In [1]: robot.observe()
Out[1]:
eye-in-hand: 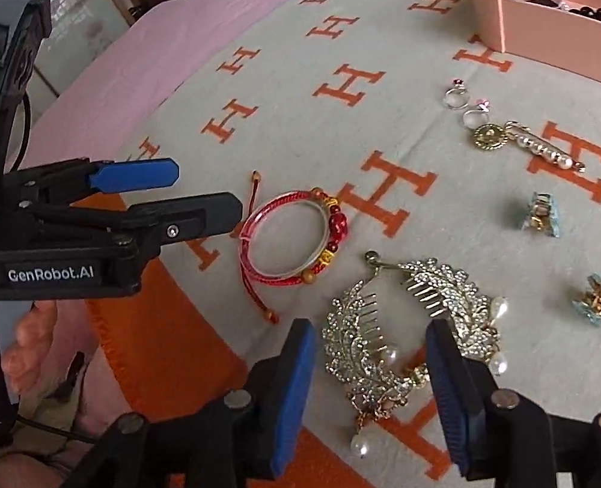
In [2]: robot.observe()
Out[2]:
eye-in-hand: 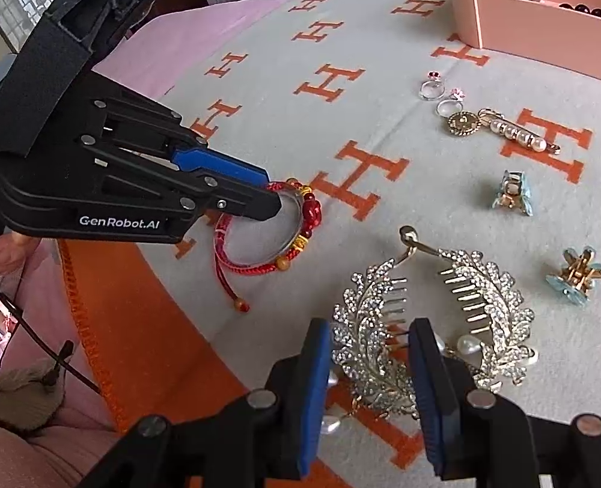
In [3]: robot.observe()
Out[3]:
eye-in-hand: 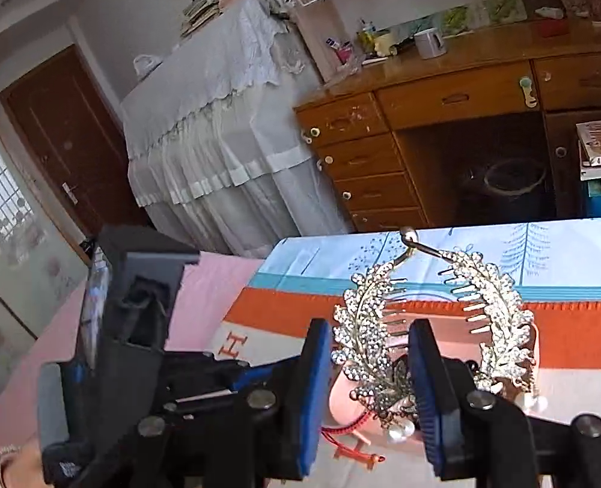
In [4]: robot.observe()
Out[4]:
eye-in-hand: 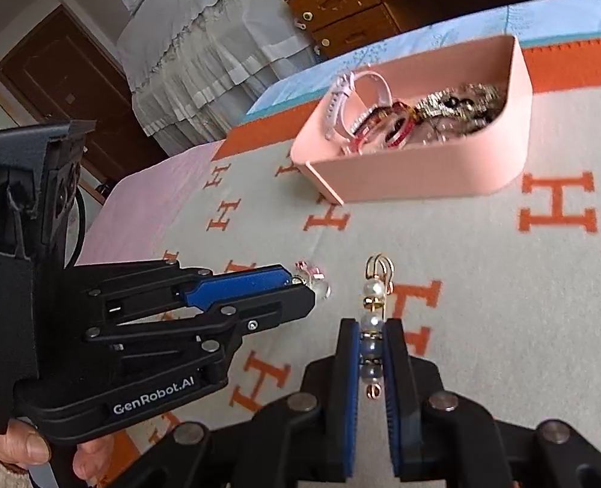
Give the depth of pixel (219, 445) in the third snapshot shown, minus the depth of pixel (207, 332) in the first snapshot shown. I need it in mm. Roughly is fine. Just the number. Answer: -131
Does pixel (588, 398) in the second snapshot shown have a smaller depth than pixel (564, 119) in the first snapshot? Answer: yes
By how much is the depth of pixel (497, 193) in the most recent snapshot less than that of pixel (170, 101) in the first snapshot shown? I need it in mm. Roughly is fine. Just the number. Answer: 189
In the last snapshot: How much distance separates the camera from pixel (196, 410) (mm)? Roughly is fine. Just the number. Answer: 263
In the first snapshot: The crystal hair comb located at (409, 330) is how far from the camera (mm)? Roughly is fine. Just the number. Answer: 152
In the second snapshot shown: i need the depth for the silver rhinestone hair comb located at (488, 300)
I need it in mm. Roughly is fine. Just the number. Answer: 123
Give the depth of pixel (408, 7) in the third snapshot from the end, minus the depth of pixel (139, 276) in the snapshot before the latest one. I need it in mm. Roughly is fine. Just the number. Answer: 178
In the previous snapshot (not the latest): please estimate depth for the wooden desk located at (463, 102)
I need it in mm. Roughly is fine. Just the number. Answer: 919
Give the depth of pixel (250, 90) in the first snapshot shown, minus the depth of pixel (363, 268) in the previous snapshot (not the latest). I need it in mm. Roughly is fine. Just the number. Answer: -201
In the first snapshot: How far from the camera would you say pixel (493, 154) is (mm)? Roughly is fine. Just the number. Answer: 177
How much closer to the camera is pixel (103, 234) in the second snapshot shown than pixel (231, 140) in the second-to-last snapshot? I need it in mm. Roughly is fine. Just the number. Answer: 1339
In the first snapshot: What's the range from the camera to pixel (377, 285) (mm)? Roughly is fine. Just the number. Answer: 169
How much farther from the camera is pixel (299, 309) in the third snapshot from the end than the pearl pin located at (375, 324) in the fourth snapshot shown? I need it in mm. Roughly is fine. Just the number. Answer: 47
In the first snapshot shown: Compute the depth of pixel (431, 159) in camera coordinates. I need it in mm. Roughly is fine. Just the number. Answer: 193
